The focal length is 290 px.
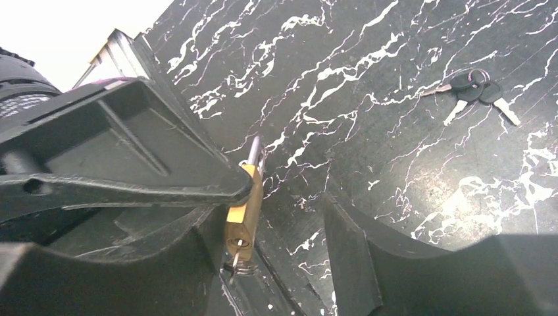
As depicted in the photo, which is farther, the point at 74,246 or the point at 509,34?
the point at 509,34

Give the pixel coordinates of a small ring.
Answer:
(241, 263)

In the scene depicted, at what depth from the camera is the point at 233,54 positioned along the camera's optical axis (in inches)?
17.90

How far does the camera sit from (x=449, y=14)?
33.5 cm

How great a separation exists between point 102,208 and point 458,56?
37.3 centimetres

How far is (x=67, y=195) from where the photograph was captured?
0.11 m

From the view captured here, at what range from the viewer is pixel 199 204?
4.64 inches

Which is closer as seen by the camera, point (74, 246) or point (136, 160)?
point (136, 160)

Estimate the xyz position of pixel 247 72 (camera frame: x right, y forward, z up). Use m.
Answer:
(-0.050, 0.437, 0.135)

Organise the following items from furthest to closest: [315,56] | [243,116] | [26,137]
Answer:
[243,116] > [315,56] > [26,137]

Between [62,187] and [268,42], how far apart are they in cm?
38.2

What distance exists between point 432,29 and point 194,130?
33.6 centimetres

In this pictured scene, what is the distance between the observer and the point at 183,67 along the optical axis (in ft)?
1.62

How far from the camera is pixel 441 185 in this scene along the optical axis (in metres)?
0.30

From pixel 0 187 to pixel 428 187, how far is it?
33.3 centimetres

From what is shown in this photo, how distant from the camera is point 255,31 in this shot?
1.465 ft

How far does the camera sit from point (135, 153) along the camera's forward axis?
0.415ft

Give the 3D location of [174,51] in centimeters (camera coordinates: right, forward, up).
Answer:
(-19.1, 51.3, 19.9)

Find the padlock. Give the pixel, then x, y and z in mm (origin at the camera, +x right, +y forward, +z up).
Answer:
(245, 207), at (-14, 118, -19)
